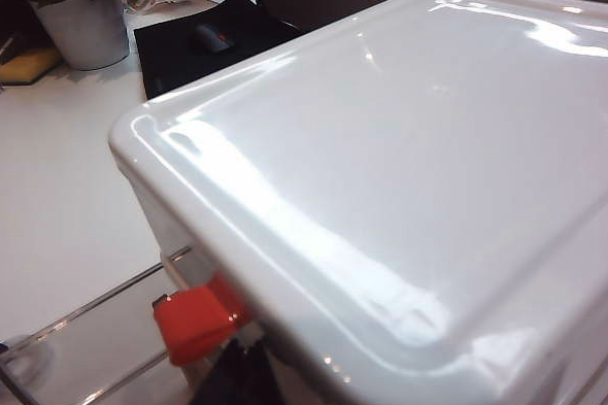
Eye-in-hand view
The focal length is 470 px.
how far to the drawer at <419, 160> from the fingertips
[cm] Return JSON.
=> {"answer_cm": 6.1}
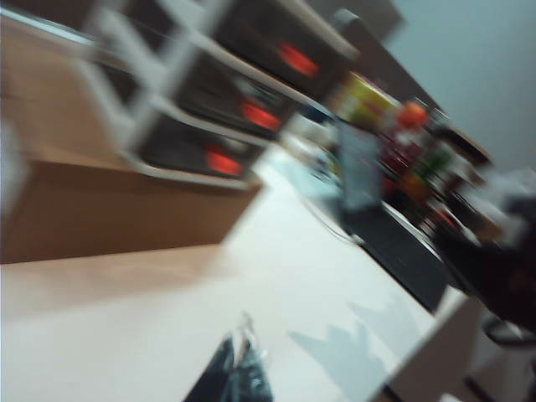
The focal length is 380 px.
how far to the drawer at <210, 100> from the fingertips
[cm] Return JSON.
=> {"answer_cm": 21.9}
